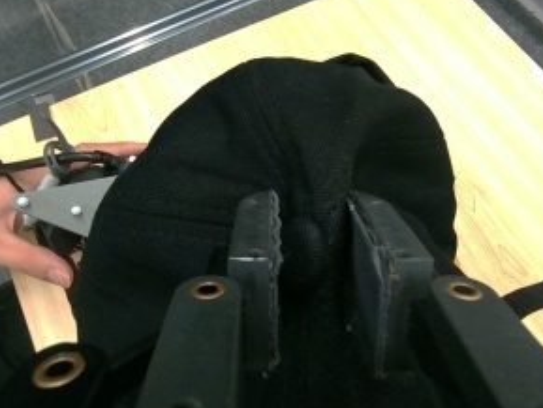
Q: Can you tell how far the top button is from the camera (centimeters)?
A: 9.9 centimetres
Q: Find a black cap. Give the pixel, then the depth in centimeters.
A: (301, 134), 11.5 centimetres
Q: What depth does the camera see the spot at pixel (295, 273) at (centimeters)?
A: 9.9 centimetres
